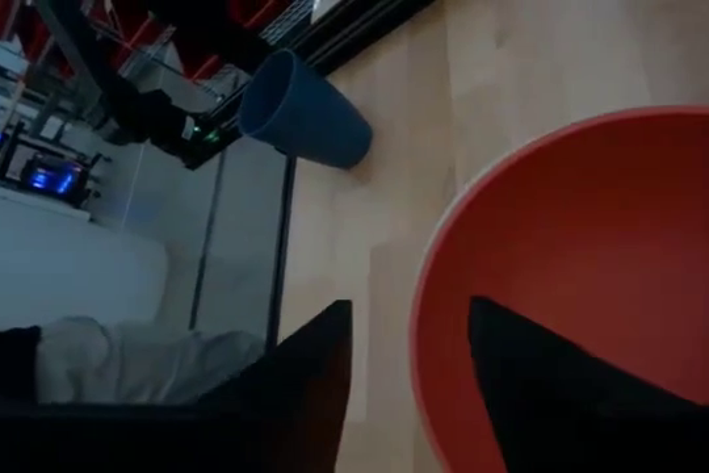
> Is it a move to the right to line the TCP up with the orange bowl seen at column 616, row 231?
Yes.
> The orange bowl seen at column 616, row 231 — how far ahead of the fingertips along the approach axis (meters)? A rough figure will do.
0.09m.
